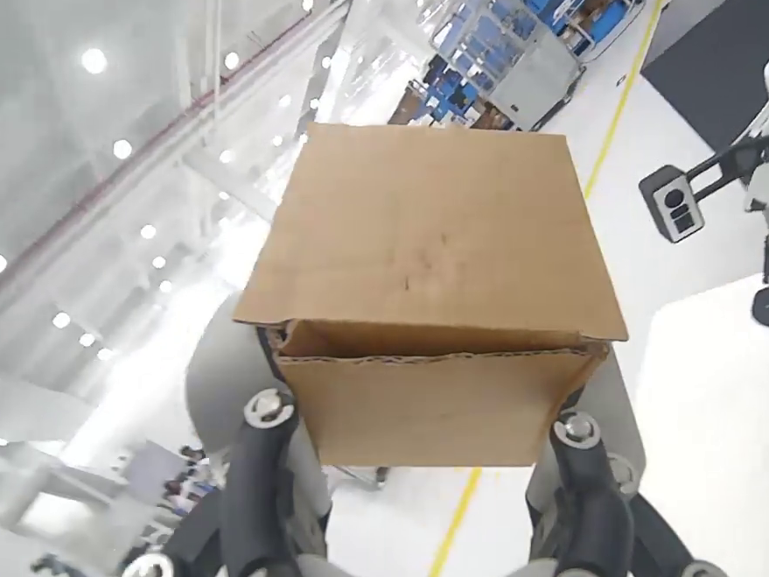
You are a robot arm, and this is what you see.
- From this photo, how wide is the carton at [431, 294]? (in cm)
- 8.5 cm
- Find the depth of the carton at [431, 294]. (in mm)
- 94 mm
